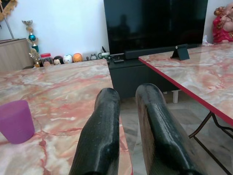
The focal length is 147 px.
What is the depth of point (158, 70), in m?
0.666
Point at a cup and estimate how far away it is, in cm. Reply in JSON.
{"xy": [15, 121], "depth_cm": 28.9}
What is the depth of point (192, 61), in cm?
71.4
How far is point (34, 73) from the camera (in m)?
0.819
